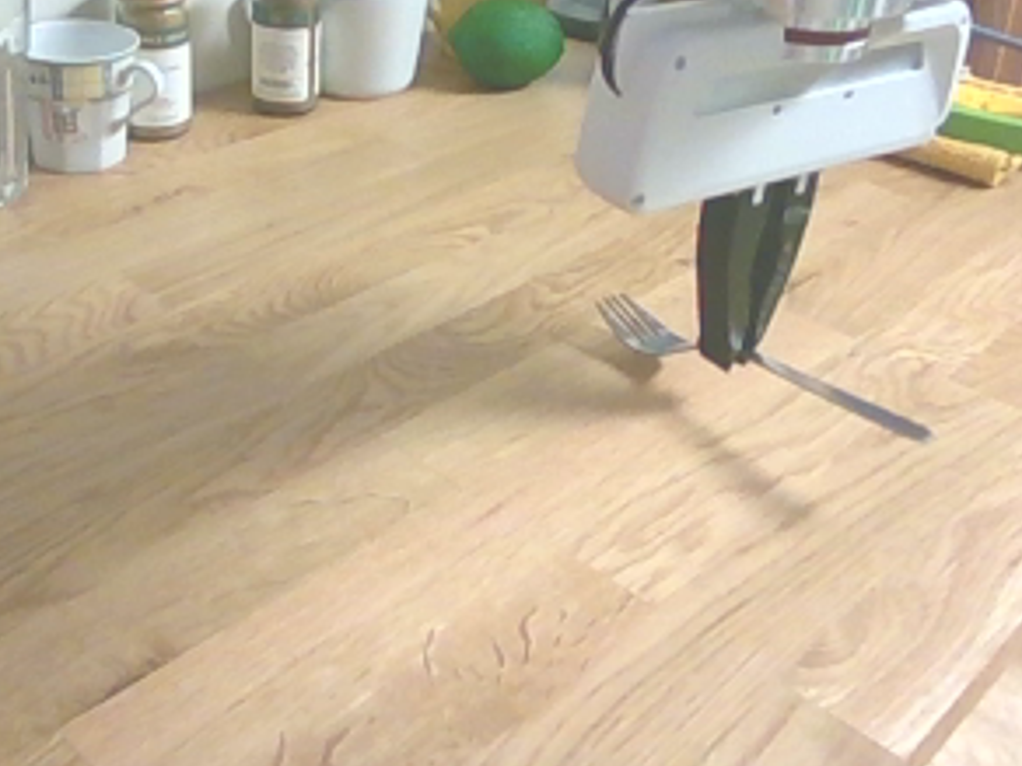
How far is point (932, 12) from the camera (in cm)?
57.7
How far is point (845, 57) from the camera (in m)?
0.577
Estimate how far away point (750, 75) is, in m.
0.549
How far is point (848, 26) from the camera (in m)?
0.548
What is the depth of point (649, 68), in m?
0.517
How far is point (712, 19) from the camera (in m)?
0.524
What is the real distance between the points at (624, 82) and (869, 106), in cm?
13.8
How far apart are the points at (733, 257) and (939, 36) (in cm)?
13.3
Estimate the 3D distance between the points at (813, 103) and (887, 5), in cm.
5.6
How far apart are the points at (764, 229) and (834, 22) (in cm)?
10.2
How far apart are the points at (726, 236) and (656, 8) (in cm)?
12.8
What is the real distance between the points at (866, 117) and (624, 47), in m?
0.143
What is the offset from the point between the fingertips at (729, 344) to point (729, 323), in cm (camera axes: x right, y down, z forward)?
-0.5, -1.2, -2.1
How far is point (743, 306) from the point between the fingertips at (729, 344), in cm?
3.2
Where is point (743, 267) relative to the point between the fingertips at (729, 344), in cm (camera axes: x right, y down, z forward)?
-0.3, -3.8, -3.6
